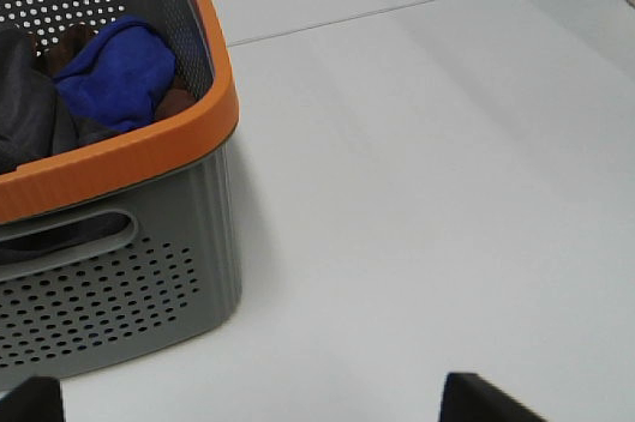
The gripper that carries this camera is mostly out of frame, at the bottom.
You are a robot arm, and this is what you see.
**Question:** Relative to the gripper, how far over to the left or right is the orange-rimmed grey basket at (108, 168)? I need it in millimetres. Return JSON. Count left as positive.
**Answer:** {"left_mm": 65}

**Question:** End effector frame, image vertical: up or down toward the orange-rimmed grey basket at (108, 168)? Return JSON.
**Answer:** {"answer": "up"}

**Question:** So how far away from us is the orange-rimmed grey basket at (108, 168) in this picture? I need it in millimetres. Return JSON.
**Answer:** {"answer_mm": 285}

